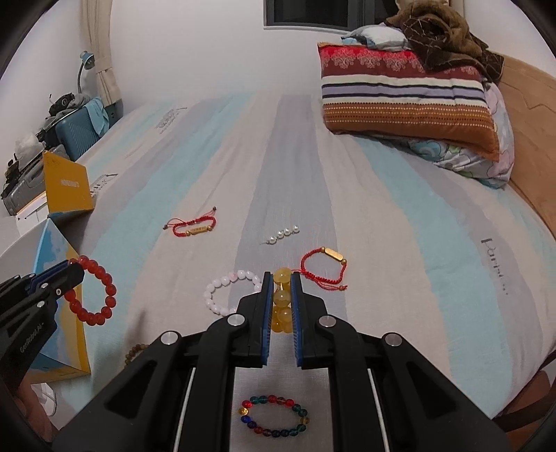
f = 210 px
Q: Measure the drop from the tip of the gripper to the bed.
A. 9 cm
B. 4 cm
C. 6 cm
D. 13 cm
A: D.
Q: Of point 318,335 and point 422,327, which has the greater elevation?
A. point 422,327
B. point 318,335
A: B.
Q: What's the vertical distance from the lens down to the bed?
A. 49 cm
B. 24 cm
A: B.
